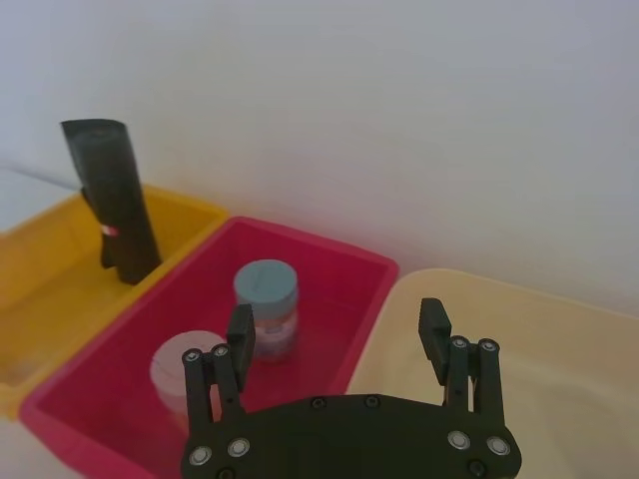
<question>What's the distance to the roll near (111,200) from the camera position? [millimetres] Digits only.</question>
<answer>347</answer>
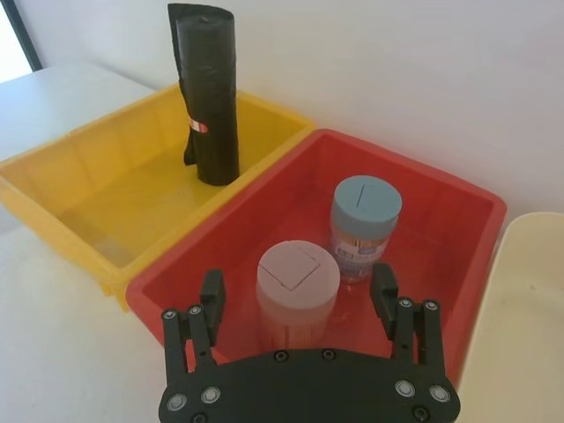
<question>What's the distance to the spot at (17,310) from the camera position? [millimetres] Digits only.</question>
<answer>271</answer>
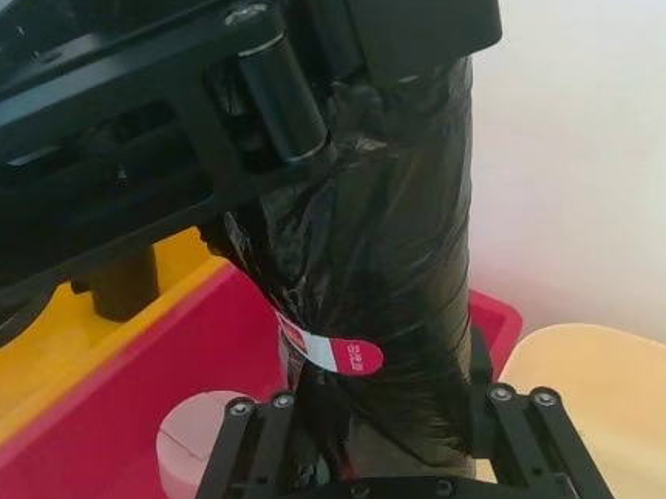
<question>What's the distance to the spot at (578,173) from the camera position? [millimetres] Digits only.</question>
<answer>340</answer>
